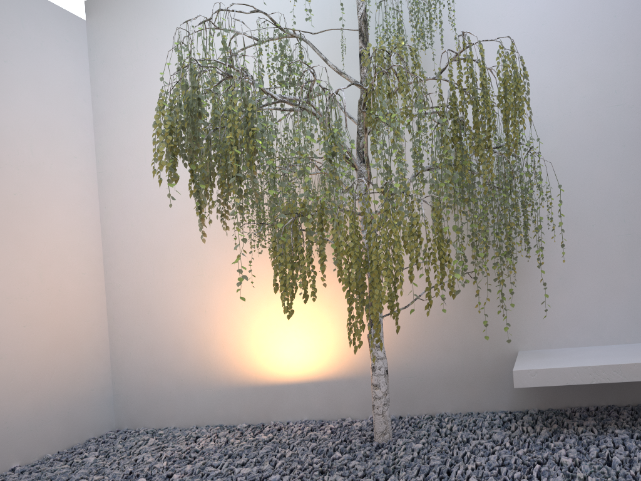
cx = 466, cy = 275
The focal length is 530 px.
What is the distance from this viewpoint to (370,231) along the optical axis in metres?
2.27

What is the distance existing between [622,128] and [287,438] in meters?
3.04

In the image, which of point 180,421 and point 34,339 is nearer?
point 34,339

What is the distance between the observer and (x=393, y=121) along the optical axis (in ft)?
8.28

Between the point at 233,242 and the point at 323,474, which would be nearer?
the point at 323,474

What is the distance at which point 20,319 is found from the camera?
3.46 m

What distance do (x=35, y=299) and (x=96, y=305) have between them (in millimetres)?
488

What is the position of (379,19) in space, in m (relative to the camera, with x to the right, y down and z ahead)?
(-0.68, -1.85, 3.79)

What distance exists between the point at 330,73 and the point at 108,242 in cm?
219

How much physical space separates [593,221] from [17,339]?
12.7 ft

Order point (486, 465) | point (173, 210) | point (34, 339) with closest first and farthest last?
point (486, 465)
point (34, 339)
point (173, 210)

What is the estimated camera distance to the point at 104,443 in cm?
381

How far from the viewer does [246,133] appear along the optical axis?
2.32 m

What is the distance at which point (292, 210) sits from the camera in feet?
8.08

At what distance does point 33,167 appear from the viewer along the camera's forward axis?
3.62 meters

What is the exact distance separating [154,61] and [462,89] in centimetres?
293

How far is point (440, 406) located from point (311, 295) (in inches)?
67.2

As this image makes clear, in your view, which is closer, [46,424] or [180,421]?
[46,424]

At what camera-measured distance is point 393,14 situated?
3774mm

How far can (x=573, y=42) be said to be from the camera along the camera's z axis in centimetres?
360

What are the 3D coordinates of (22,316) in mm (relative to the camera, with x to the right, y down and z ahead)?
(-2941, 267, 3477)

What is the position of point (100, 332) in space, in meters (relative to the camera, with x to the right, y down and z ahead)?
(-2.84, 0.44, 4.07)

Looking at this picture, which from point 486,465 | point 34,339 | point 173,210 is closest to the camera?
point 486,465
